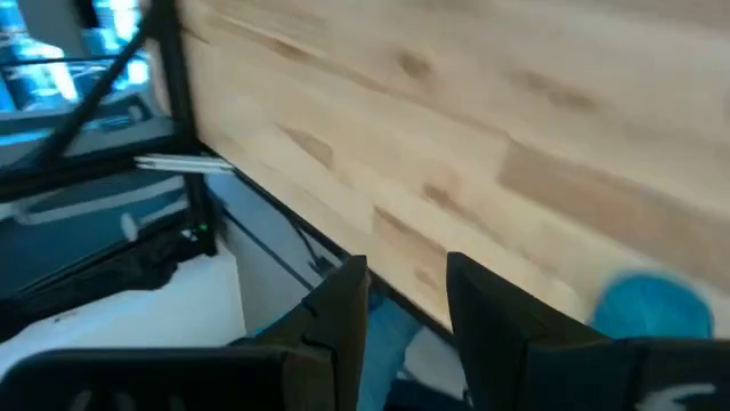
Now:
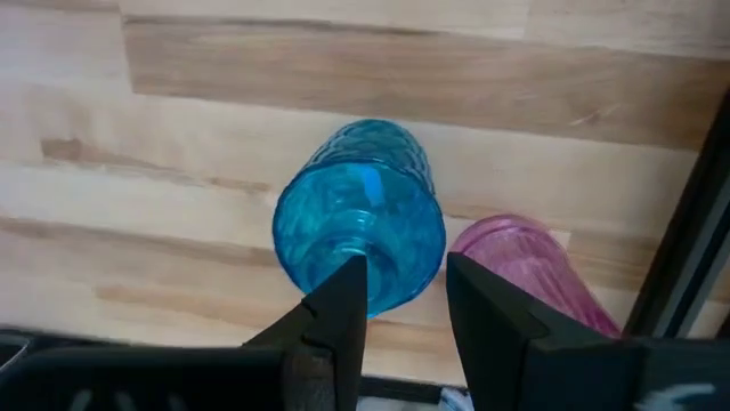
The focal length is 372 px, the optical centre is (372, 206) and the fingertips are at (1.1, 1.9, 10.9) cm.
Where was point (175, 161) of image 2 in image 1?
[500, 229]
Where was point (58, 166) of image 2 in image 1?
[428, 201]
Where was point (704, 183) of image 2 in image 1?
out of view
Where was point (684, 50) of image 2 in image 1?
out of view
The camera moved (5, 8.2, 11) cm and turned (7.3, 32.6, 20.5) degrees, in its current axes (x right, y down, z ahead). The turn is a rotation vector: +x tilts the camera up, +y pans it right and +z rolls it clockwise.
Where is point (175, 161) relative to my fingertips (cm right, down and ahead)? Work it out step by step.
Same point in image 1: (500, 229)
Lens distortion: small
Corrected for the turn = (500, 229) rotated by (-7.3, -32.6, -20.5) degrees = (295, 268)
Shift in x = 295 − 175 = 120 px
Pixels from centre = 295 − 372 = -77 px
Depth = (focal length × move right − pixels from centre × move ahead) ÷ shift = (372 × 5 − (-77) × 11) ÷ 120 = (1860 − (-847)) ÷ 120 = 2707 ÷ 120 = 22.6 cm
Right of the camera = (x − centre x) × depth ÷ focal length = (175 − 372) × 22.6 ÷ 372 = -12.0 cm
Down from the camera = (y − centre y) × depth ÷ focal length = (161 − 206) × 22.6 ÷ 372 = -2.7 cm
From the fingertips = (right, down, depth) − fingertips = (-12.0, -2.7, 22.6) − (1.1, 1.9, 10.9) = (-13.1, -4.6, 11.7) cm
Between the fingers? no
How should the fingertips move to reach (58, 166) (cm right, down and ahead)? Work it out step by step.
Same point in image 1: (428, 201)
Lens distortion: small
Corrected for the turn = (428, 201) rotated by (-7.3, -32.6, -20.5) degrees = (214, 270)
Shift in x = 214 − 58 = 156 px
Pixels from centre = 214 − 372 = -158 px
Depth = (focal length × move right − pixels from centre × move ahead) ÷ shift = (372 × 5 − (-158) × 11) ÷ 156 = (1860 − (-1738)) ÷ 156 = 3598 ÷ 156 = 23.1 cm
Right of the camera ≈ -19.8 cm
Down from the camera ≈ -2.5 cm
From the fingertips = (right, down, depth) − fingertips = (-19.8, -2.5, 23.1) − (1.1, 1.9, 10.9) = (-20.9, -4.4, 12.2) cm
Between the fingers? no
